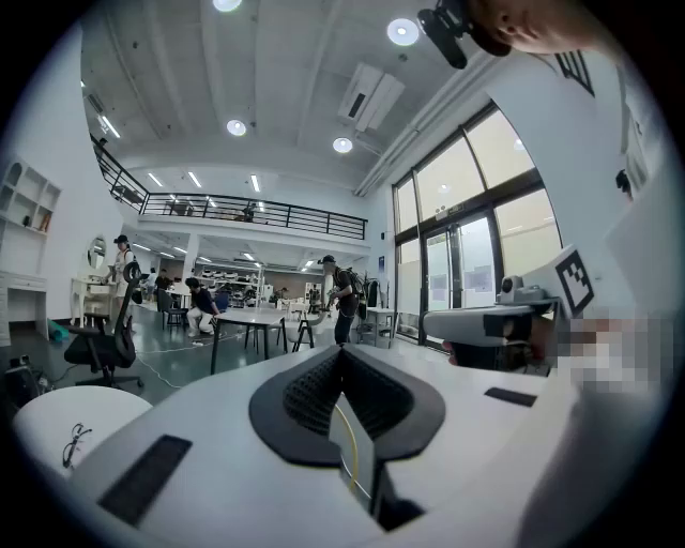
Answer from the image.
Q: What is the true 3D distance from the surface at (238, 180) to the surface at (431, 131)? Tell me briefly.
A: The distance is about 600 centimeters.
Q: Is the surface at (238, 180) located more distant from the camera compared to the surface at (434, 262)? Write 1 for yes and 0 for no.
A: 1
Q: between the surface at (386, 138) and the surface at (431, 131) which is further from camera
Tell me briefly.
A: That would be the surface at (386, 138).
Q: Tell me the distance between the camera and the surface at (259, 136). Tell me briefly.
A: Close to 377 centimeters.
